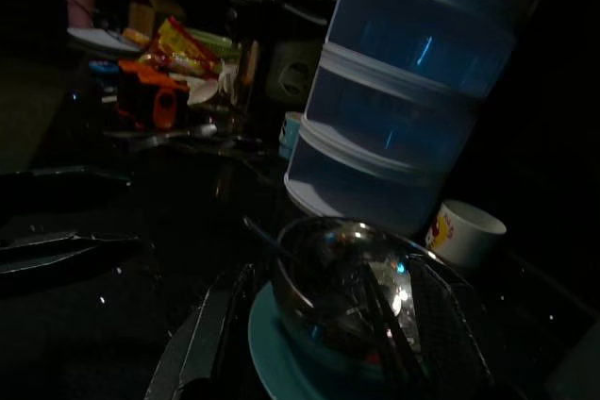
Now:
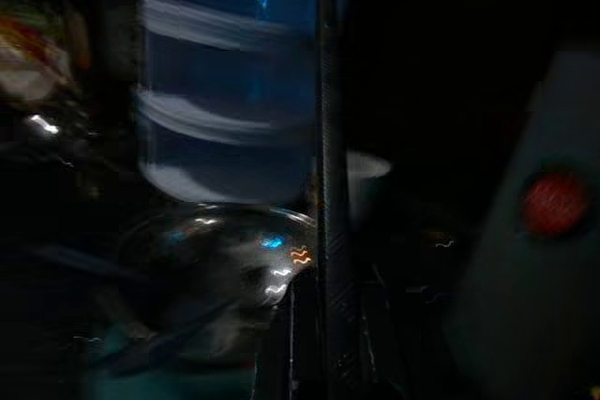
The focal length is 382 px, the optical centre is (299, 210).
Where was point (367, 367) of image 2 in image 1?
on the gripper
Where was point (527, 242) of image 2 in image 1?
out of view
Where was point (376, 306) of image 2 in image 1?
on the gripper
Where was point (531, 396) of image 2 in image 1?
out of view
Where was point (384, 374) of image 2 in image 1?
on the gripper
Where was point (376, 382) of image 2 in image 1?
on the gripper
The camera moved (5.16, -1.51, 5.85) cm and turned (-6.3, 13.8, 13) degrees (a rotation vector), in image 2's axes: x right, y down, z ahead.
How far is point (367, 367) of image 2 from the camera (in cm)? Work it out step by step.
In image 1: it moves with the camera, so can't triangulate
Depth ≈ 7.1 cm
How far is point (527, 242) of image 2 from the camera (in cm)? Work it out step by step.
In image 1: out of view, so can't triangulate
Depth ≈ 24.4 cm
